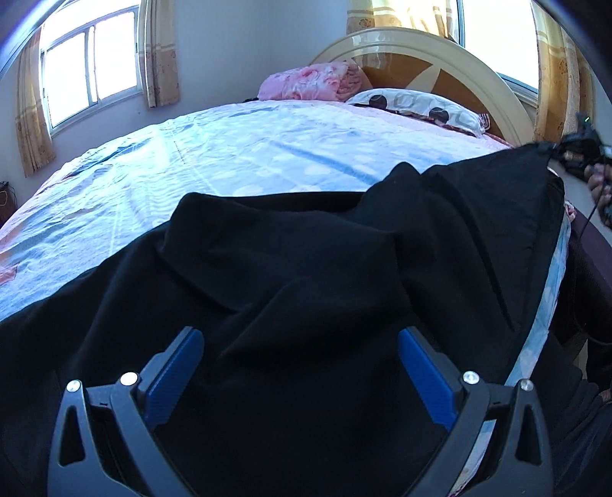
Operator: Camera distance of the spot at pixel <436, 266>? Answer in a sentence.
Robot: The z-distance from the camera to the spot at pixel <436, 266> is 5.5 inches.
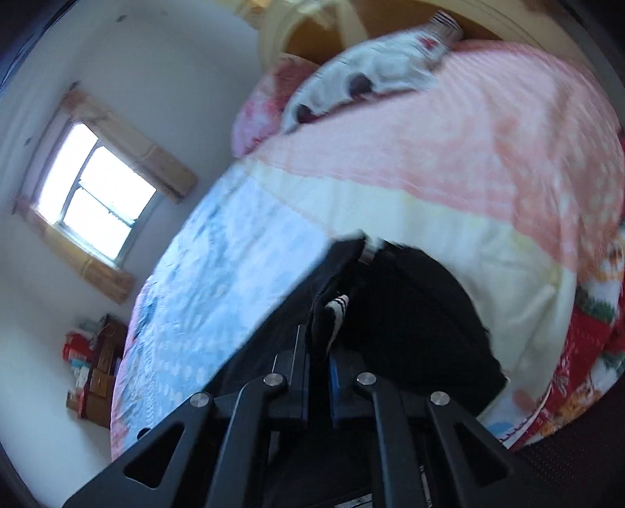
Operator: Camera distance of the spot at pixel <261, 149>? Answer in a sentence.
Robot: The z-distance from the camera to the spot at pixel <261, 149> is 35.5 inches.
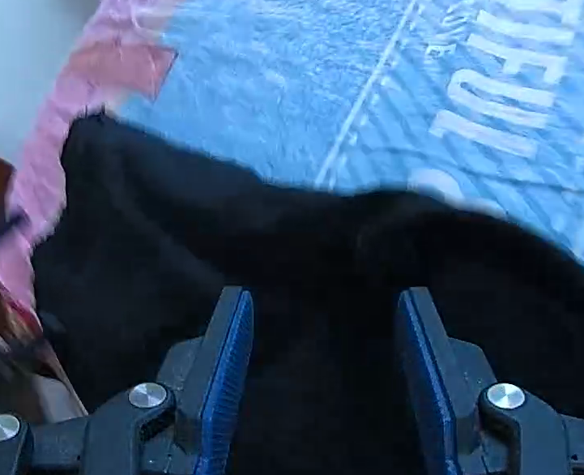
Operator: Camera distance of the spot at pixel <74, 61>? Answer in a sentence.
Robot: The z-distance from the camera to the spot at pixel <74, 61> is 21.1 inches.
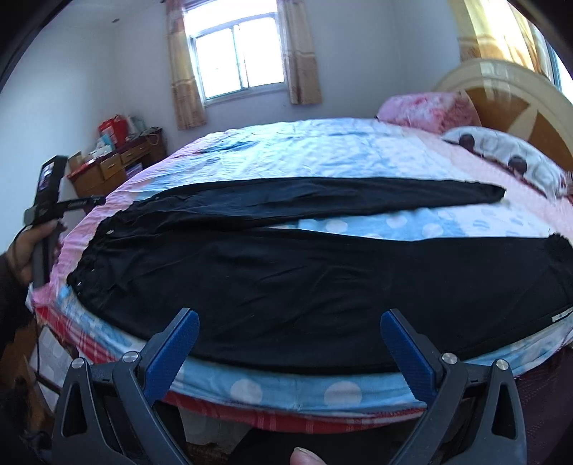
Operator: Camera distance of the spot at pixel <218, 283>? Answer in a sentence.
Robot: The z-distance from the camera to the spot at pixel <218, 283> is 10.2 inches.
